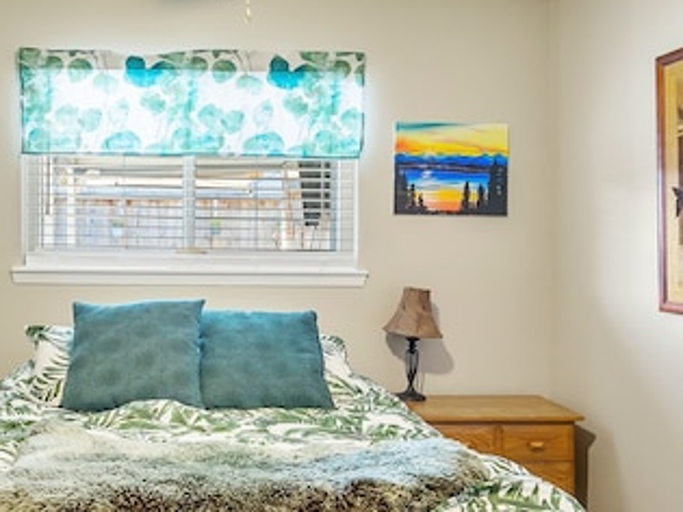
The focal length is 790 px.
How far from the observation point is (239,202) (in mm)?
3633

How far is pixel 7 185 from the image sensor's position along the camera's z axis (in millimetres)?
3444

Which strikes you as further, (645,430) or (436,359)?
(436,359)

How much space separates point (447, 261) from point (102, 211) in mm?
1607

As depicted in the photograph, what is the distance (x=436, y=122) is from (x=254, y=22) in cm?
95

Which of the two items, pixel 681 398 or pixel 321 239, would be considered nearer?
pixel 681 398

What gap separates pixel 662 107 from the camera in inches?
112

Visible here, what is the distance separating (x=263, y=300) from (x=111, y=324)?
827mm

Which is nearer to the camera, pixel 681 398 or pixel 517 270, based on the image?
pixel 681 398

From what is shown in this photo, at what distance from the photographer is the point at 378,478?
186cm

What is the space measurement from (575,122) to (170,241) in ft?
6.22

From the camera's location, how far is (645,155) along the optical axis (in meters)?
3.01

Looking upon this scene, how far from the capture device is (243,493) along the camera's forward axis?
1.76 meters

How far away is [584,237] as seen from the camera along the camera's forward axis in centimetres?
344

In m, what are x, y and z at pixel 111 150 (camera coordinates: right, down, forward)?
(-1.04, -0.47, 3.47)

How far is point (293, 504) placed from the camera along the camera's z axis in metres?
1.74

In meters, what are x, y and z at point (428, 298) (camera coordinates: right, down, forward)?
(0.38, 0.19, 3.52)

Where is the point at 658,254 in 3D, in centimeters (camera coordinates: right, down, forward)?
(115, 0, 294)

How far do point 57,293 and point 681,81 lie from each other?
2656mm

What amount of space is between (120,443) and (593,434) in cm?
208

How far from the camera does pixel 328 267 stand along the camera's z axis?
11.9ft
